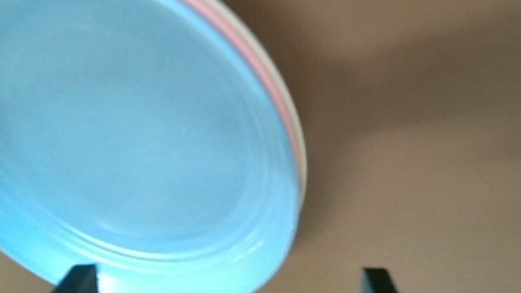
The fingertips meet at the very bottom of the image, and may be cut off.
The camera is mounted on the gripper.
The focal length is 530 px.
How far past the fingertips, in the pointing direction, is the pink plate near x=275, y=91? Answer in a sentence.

Along the tool axis, the pink plate near x=275, y=91 sits beyond the tool tip by 4.8 centimetres.

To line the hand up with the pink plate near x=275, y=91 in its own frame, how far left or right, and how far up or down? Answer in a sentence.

To line the gripper up with the pink plate near x=275, y=91 in its own frame, it should move 1.3 centimetres right and 5.6 centimetres up.

